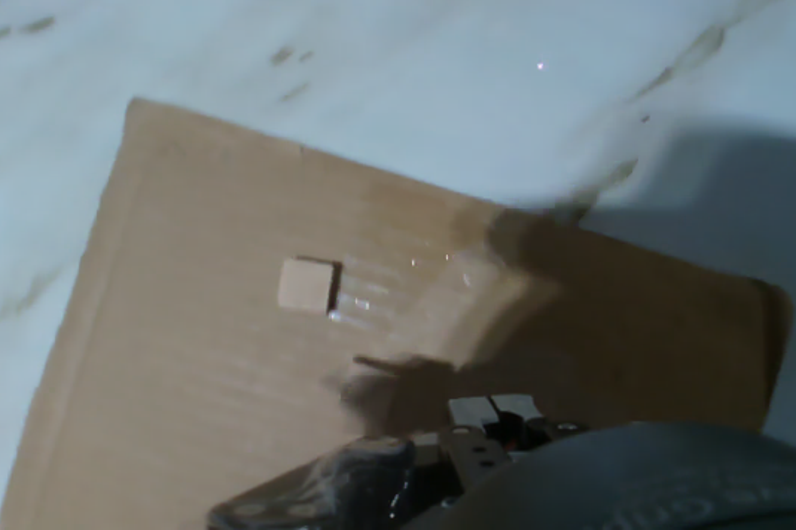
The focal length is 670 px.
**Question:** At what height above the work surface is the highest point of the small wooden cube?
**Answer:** 1.0 inches.

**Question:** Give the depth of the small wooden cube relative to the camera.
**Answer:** 10.4 inches.

